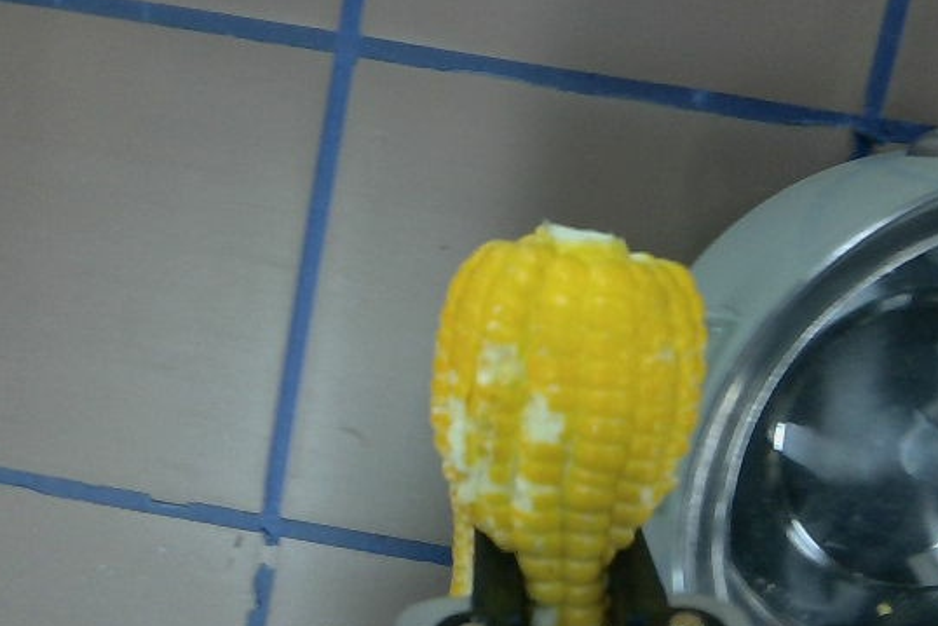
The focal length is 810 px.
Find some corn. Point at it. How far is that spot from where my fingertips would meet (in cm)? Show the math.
Where the fingertips would meet: pixel (553, 564), depth ≈ 16.0 cm
Corn: pixel (569, 368), depth ≈ 12.8 cm
Forward = object depth − fingertip depth = 12.8 − 16.0 = -3.2 cm
Right of the fingertips ≈ 0.0 cm
Down from the fingertips ≈ -4.3 cm
Distance = √(forward² + right² + down²) = √((-3.2)² + 0.0² + (-4.3)²) = 5.4 cm
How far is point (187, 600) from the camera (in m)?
0.382
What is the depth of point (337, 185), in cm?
35.4
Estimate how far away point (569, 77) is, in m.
0.344
